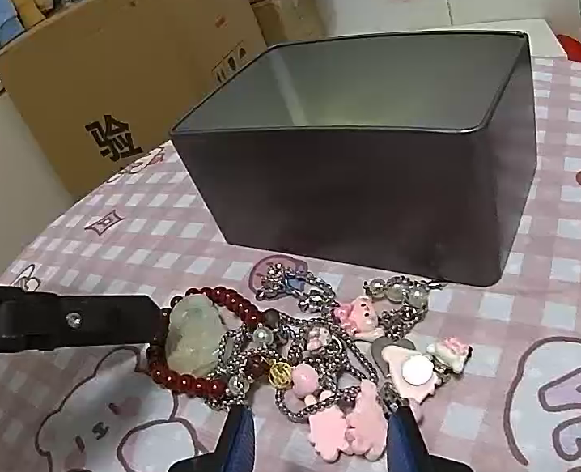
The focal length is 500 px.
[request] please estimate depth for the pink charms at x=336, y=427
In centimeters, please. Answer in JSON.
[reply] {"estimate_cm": 14.9}
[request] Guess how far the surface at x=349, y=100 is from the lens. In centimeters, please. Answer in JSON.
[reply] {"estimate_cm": 18.1}
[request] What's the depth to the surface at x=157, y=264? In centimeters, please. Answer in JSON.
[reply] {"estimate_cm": 26.2}
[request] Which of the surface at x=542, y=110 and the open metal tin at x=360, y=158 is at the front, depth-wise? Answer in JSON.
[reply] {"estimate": "open metal tin at x=360, y=158"}
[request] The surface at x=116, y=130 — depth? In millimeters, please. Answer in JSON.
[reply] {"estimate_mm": 911}
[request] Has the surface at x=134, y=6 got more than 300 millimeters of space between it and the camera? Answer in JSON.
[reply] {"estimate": true}
